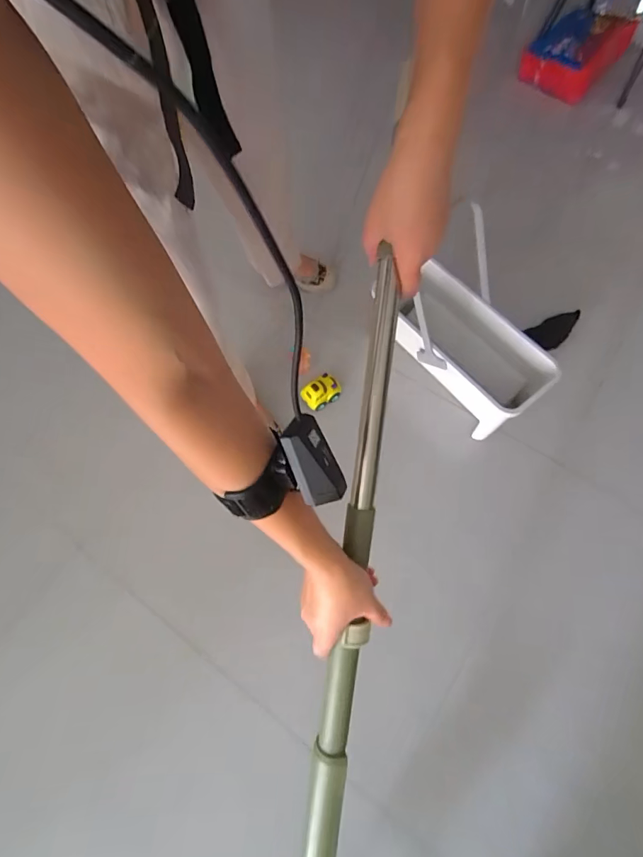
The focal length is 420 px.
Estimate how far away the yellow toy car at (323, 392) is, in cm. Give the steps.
Opposite edges: (304, 402), (337, 382)
Real span ≈ 9.8 cm
Apparent span = √((337 − 304)² + (402 − 382)²) = 39 px
Distance = focal length × real span / apparent span = 420 × 9.8 / 39 = 105.5 cm
